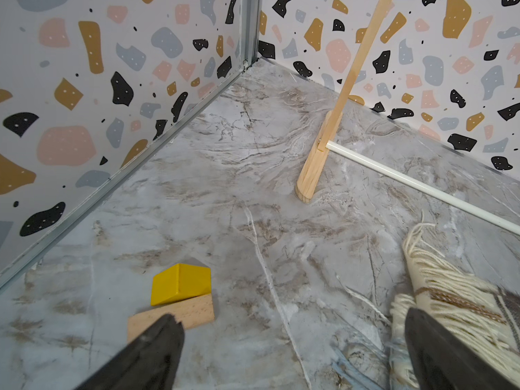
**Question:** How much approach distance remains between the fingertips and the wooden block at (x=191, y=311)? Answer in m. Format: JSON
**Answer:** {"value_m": 0.089}

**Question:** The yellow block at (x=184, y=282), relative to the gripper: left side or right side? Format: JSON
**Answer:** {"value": "left"}

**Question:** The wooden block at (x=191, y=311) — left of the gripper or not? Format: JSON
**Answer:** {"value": true}

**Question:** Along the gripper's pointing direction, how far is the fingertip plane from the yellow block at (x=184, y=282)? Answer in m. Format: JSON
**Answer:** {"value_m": 0.103}

